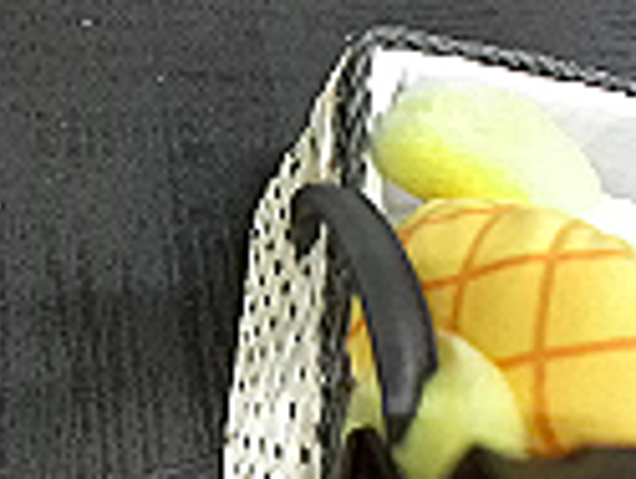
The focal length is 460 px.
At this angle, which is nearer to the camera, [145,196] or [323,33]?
[145,196]

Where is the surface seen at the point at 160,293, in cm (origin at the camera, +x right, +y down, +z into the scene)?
(-10.5, 3.6, 30.4)

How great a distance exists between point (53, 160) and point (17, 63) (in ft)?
0.25

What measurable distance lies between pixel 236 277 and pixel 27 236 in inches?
5.29

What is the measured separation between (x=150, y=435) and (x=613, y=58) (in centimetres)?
62.6

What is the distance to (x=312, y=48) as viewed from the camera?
40.8cm

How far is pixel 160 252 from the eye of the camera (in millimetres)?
313

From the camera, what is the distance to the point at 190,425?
28.5cm

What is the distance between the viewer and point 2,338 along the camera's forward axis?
0.27 meters

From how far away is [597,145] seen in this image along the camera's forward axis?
258 mm

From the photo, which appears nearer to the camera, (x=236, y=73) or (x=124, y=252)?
(x=124, y=252)

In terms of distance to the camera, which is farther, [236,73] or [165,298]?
[236,73]

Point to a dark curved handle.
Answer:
(373,287)

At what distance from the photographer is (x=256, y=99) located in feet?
1.23

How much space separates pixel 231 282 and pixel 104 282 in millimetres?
82

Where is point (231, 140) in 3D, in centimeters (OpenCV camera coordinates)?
(-6.7, -7.7, 35.6)

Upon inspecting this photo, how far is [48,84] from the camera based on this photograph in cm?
32.4

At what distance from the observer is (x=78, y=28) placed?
34.4 cm
